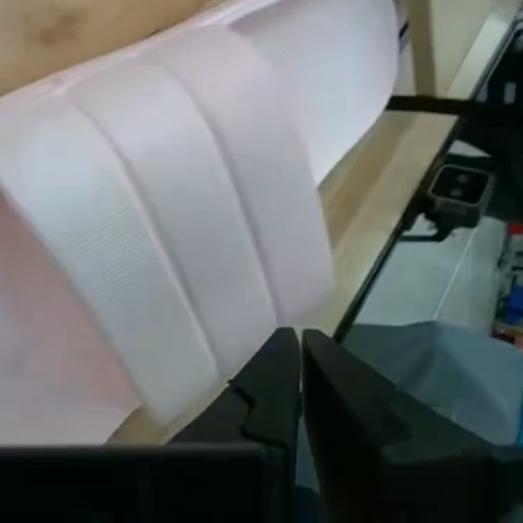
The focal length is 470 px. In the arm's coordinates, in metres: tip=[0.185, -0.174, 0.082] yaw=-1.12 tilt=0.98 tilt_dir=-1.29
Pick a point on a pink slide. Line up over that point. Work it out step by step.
Pink slide: at (93, 252)
Going straight down, the gripper lands at: (200, 307)
Error right in the picture ≈ -0.022 m
Error up in the picture ≈ 0.022 m
Picture right, in the arm's axes = (cos(yaw), sin(yaw)) = (cos(-1.12), sin(-1.12)) = (0.436, -0.900)
Picture up, in the arm's axes = (-sin(yaw), cos(yaw)) = (0.900, 0.436)
Move = error right · picture right + error up · picture up = -0.022 · (0.436, -0.900) + 0.022 · (0.900, 0.436) = (0.010, 0.029) m
Target = tip + move = (0.185, -0.174) + (0.010, 0.029) = (0.195, -0.145) m
Distance to move = √(0.010² + 0.029²) = 0.031 m
Lined up to begin with (within 0.02 m)? 0.031 ≥ 0.02, so no
